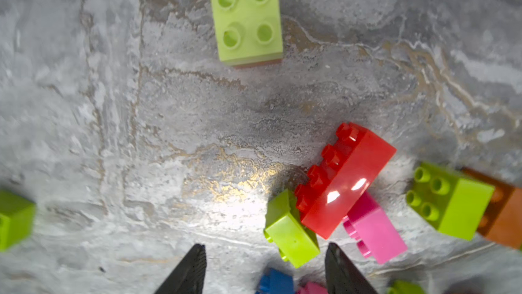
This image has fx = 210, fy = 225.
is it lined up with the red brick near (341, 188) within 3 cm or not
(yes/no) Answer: No
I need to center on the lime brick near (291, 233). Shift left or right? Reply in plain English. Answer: To bring the tool in line with the lime brick near (291, 233), nudge it right.
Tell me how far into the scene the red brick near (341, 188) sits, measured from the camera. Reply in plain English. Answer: From the look of it, the red brick near (341, 188) is 11.7 cm from the camera.
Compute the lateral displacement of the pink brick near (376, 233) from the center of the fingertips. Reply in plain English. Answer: The lateral shift required before the jaws line up with the pink brick near (376, 233) is 6.4 cm to the right.
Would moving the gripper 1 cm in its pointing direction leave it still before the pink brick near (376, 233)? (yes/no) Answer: Yes
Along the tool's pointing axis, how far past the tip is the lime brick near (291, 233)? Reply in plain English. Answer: The gripper's remaining advance to be level with the lime brick near (291, 233) is 2.4 cm.
